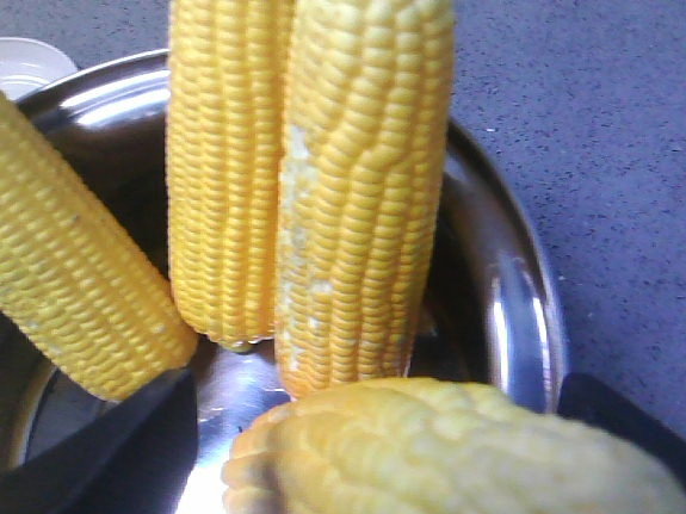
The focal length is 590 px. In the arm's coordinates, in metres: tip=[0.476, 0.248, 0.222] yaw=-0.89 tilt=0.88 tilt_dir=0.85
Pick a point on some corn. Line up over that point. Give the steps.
Corn: pixel (370, 70)
Going straight down, the gripper lands at: (380, 416)
Offset right in the image ≈ 0.001 m
Offset up in the image ≈ 0.075 m
Image right, in the arm's axes = (cos(yaw), sin(yaw)) = (cos(-0.89), sin(-0.89)) = (0.629, -0.777)
Image up, in the arm's axes = (-sin(yaw), cos(yaw)) = (0.777, 0.629)
Move = offset right * image right + offset up * image up = 0.001 * (0.629, -0.777) + 0.075 * (0.777, 0.629) = (0.059, 0.046) m
Target = tip + move = (0.476, 0.248) + (0.059, 0.046) = (0.535, 0.294) m
Length of the move = sqrt(0.059^2 + 0.046^2) = 0.075 m
Lined up before moving (within 0.02 m)? 0.075 >= 0.02, so no
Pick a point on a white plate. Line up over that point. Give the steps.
White plate: pixel (30, 62)
Going straight down, the gripper lands at: (380, 416)
Offset right in the image ≈ -0.283 m
Offset up in the image ≈ 0.302 m
Image right, in the arm's axes = (cos(yaw), sin(yaw)) = (cos(-0.89), sin(-0.89)) = (0.629, -0.777)
Image up, in the arm's axes = (-sin(yaw), cos(yaw)) = (0.777, 0.629)
Move = offset right * image right + offset up * image up = -0.283 * (0.629, -0.777) + 0.302 * (0.777, 0.629) = (0.057, 0.410) m
Target = tip + move = (0.476, 0.248) + (0.057, 0.410) = (0.533, 0.658) m
Length of the move = sqrt(0.057^2 + 0.410^2) = 0.414 m
Lined up before moving (within 0.02 m)? 0.414 >= 0.02, so no
